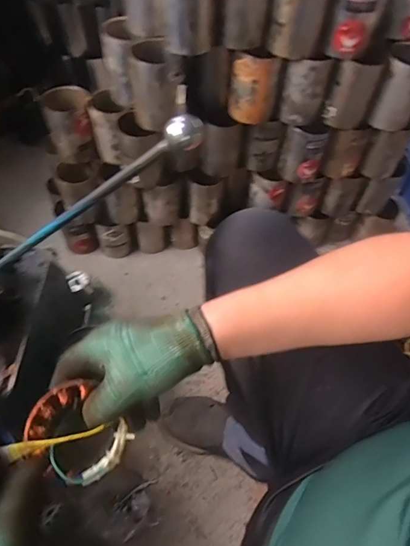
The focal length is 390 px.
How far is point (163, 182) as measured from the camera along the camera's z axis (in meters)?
0.869

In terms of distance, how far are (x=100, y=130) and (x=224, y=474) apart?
0.740 m

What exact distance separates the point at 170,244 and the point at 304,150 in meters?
0.436

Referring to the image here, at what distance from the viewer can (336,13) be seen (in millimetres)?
629

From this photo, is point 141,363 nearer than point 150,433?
Yes

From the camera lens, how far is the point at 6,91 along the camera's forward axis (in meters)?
1.178

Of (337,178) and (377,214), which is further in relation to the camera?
(377,214)

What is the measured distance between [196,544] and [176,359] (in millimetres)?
564

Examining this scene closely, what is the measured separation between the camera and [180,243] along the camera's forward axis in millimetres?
1059

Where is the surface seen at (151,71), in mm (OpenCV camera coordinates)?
(-91, -342, 662)

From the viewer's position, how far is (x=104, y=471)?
0.336m

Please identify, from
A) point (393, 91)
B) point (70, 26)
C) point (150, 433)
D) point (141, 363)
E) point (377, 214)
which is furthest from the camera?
point (70, 26)

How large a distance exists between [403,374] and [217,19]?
617 mm

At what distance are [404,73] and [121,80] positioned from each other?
515mm

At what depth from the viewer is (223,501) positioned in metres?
0.754

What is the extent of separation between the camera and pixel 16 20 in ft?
3.904

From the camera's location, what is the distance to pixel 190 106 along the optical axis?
77.8 cm

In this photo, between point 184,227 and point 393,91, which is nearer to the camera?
point 393,91

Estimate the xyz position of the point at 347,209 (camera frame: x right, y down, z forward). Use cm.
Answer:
(36.2, -16.1, 99.2)

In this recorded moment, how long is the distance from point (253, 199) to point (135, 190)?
0.916 feet

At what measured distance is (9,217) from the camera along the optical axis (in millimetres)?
1113

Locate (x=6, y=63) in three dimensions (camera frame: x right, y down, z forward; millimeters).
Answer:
(-596, -628, 1176)

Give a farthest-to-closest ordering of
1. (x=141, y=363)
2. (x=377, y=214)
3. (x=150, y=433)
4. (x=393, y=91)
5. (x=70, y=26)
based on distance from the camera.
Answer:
1. (x=70, y=26)
2. (x=377, y=214)
3. (x=150, y=433)
4. (x=393, y=91)
5. (x=141, y=363)
